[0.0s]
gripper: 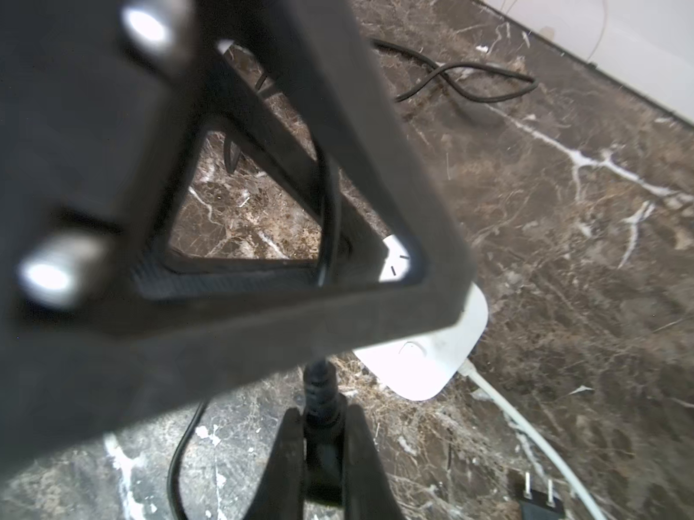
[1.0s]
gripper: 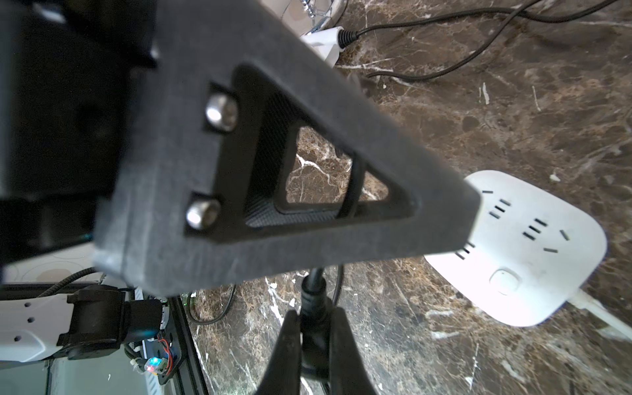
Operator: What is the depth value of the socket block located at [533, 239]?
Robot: 0.168 m
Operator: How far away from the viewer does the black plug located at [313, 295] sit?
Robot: 0.084 m
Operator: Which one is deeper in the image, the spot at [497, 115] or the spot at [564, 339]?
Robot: the spot at [497, 115]
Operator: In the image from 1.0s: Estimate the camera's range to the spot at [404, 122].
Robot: 0.280 m
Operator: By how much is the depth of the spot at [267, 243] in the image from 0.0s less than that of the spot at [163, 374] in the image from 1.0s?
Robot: 0.104 m
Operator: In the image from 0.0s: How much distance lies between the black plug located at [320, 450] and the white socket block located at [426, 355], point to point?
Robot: 0.149 m
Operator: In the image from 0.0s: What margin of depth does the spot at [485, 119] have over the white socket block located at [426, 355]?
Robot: 0.088 m
